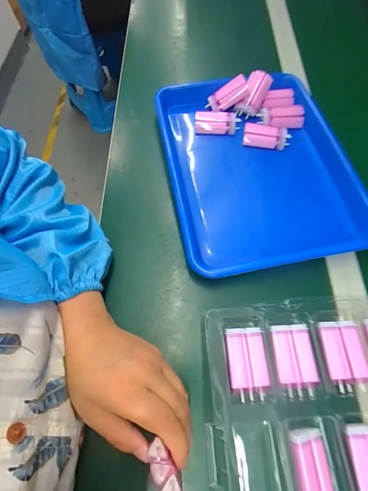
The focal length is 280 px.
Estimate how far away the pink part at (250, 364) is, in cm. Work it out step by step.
Edge pixels: (243, 328), (252, 401)
Physical size: about 7.7 cm
Size in the image = sqrt((252 - 243)^2 + (401 - 328)^2) = 74 px
Depth = focal length * physical size / size in the image = 280 * 7.7 / 74 = 29.1 cm
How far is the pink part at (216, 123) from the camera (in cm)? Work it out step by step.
Edge pixels: (194, 118), (238, 120)
Physical size: about 7.0 cm
Size in the image = sqrt((238 - 194)^2 + (120 - 118)^2) = 44 px
Depth = focal length * physical size / size in the image = 280 * 7.0 / 44 = 44.5 cm
